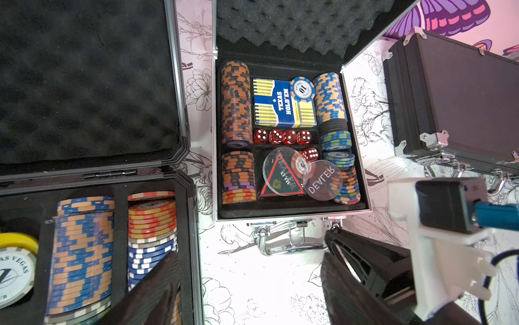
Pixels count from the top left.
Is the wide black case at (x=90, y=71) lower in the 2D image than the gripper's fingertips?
no
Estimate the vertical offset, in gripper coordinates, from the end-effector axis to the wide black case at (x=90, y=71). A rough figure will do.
8 centimeters up
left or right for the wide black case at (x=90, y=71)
left
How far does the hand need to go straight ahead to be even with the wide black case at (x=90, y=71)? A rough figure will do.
~11 centimeters
